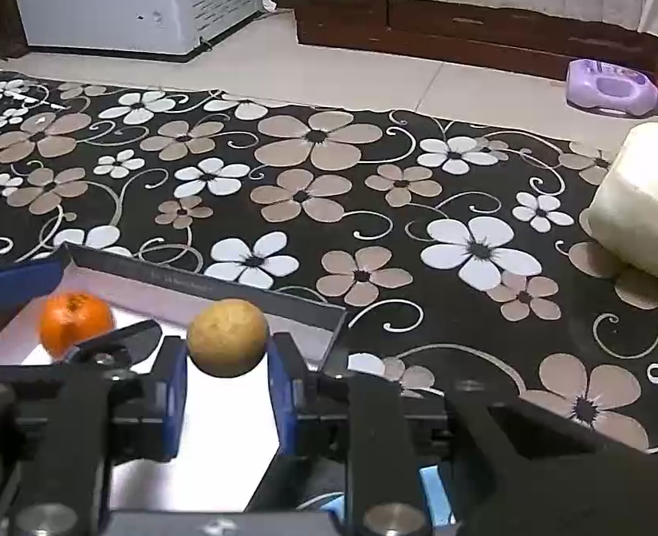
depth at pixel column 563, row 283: 34.6 centimeters
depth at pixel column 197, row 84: 170.2 centimeters
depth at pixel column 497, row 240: 37.7 centimeters
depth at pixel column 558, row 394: 28.6 centimeters
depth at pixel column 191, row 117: 52.8 centimeters
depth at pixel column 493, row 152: 45.8 centimeters
